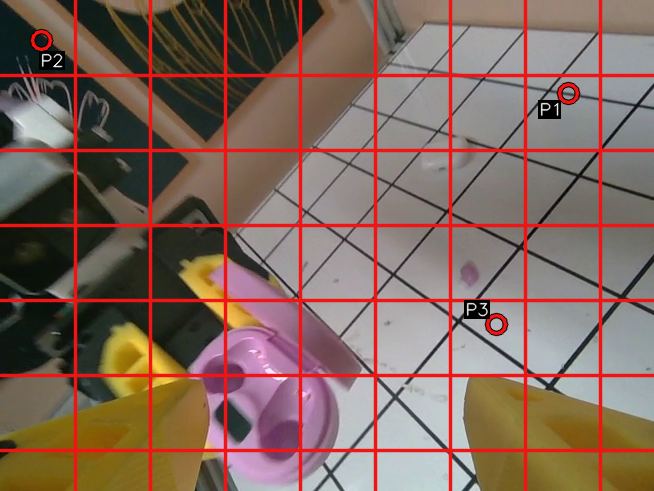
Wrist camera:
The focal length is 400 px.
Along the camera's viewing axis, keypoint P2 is 506 millimetres out.
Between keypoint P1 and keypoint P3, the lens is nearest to keypoint P3.
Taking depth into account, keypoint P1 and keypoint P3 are 302 millimetres apart.
